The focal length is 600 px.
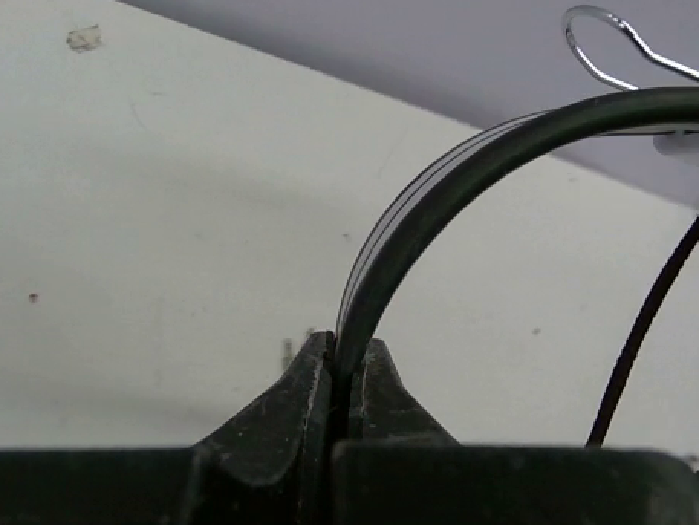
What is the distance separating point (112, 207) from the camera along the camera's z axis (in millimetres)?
452

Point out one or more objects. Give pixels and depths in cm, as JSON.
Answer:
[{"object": "black-and-white headband", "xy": [507, 147], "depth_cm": 11.8}]

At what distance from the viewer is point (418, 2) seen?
0.515 m

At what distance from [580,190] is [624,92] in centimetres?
58.9

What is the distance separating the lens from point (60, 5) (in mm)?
501

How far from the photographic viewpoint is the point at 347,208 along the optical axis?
53.5 cm

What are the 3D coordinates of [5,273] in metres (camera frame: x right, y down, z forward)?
(-0.230, 0.007, 0.407)

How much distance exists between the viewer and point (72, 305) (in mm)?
415

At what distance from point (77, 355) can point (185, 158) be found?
177 millimetres

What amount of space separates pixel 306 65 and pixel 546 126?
0.506 meters

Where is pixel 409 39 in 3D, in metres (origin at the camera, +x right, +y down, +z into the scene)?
(0.055, -0.203, 0.551)

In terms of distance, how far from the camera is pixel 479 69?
1.894 feet

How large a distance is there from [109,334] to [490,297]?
1.084 ft

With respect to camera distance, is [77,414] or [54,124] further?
[54,124]

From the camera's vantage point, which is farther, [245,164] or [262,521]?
[245,164]

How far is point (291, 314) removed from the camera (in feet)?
1.559

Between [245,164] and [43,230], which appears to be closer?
[43,230]

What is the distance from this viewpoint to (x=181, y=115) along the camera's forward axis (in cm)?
50.5
